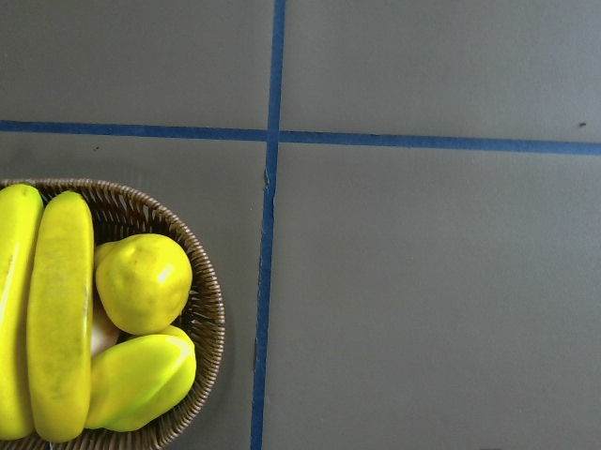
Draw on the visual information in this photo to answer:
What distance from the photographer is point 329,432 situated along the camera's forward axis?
0.372 metres

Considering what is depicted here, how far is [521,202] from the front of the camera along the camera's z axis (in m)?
0.361

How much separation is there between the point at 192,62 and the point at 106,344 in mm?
245

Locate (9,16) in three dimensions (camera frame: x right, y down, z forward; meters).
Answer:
(-0.267, -0.190, 0.394)

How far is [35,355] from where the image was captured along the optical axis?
0.918 ft

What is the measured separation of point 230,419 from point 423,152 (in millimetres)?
284

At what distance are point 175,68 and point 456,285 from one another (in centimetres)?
30.7

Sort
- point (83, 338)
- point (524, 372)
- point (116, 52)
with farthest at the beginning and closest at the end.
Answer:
point (116, 52) > point (524, 372) > point (83, 338)

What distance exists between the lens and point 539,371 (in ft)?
1.182

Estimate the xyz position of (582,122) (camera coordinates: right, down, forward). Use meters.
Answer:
(0.232, -0.084, 0.358)

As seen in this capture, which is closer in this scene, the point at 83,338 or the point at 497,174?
the point at 83,338

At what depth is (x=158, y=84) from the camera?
1.258 feet

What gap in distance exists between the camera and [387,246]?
369 mm

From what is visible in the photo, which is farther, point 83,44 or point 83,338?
point 83,44

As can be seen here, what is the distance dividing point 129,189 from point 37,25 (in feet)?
0.638

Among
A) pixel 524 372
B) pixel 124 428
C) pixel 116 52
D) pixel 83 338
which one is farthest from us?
pixel 116 52

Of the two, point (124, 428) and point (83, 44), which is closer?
point (124, 428)

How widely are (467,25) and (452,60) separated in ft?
0.104

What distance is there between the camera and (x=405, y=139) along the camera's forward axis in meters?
0.368

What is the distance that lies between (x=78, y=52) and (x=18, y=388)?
0.928 feet

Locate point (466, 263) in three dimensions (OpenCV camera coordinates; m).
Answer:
(0.138, 0.034, 0.365)

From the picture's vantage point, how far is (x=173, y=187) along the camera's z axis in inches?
15.05

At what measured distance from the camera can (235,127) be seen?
0.379 m
